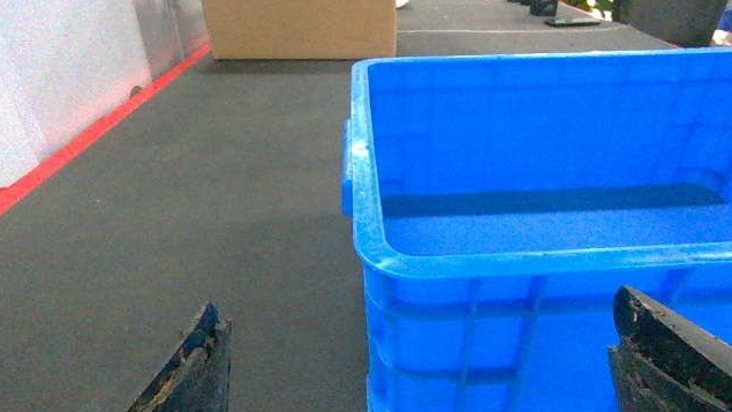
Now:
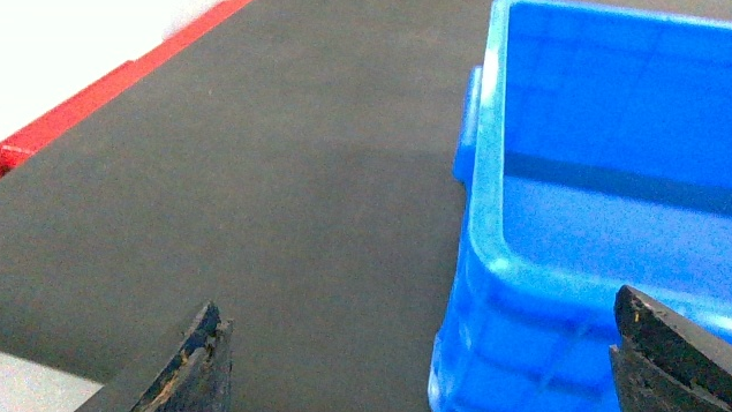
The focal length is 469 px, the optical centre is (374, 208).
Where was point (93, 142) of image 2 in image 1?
out of view
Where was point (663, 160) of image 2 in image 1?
[533, 176]
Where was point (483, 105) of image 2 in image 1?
[354, 145]
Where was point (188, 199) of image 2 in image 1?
[85, 308]
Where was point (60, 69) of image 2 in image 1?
out of view
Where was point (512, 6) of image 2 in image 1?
[369, 67]
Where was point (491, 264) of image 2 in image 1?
[378, 264]
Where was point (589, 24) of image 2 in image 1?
[438, 72]
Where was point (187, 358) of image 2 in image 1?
on the gripper
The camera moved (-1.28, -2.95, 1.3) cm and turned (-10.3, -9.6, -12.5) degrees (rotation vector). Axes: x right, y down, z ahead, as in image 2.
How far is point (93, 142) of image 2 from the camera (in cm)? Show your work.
In image 1: out of view, so can't triangulate
Depth by eye ≈ 50.0 cm
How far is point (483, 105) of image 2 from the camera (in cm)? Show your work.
In image 1: (354, 145)
Lens distortion: small
Without the rotation = (354, 145) rotated by (10.3, 9.6, 12.5) degrees = (458, 61)
Disparity in y = 61 − 105 = -44 px
Pixels from centre = 61 − 208 = -147 px
Depth = (focal length × move down − pixels from centre × move ahead) ÷ disparity = (469 × (-2.95) − (-147) × 1.3) ÷ (-44) = (-1383.55 − (-191.1)) ÷ (-44) = -1192.45 ÷ (-44) = 27.1 cm
